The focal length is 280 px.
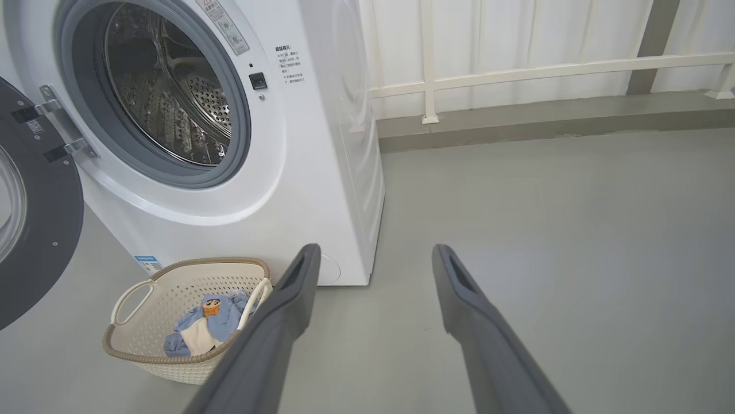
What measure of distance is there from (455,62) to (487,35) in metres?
0.139

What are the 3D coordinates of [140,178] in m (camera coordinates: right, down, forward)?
(-0.436, -0.056, 0.541)

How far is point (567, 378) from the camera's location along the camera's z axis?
1.406ft

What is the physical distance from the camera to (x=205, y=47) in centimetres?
37.9

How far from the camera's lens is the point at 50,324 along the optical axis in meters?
0.715

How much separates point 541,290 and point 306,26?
0.607 m

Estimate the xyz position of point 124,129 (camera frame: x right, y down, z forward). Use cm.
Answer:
(-45.4, -14.6, 52.1)

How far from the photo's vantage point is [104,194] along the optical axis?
1.827 ft

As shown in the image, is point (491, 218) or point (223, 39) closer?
point (223, 39)

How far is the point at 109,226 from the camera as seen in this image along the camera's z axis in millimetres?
612

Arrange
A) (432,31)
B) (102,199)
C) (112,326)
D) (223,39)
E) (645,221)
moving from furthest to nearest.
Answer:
(432,31)
(645,221)
(102,199)
(112,326)
(223,39)

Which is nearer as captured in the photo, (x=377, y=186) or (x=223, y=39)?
(x=223, y=39)

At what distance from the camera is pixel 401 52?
1.098 m

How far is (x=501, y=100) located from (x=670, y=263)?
888mm

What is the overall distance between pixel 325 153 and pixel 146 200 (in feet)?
1.352

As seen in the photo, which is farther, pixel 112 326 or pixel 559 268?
pixel 559 268

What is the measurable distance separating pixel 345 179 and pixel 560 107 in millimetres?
1105

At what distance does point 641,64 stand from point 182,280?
156.2 cm

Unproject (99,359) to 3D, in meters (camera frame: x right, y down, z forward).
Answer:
(-0.597, 0.338, 0.609)

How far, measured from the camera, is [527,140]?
1.095 m

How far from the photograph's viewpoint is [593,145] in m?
0.982

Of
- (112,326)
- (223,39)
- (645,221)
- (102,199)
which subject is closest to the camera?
(223,39)

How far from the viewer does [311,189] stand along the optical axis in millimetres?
477
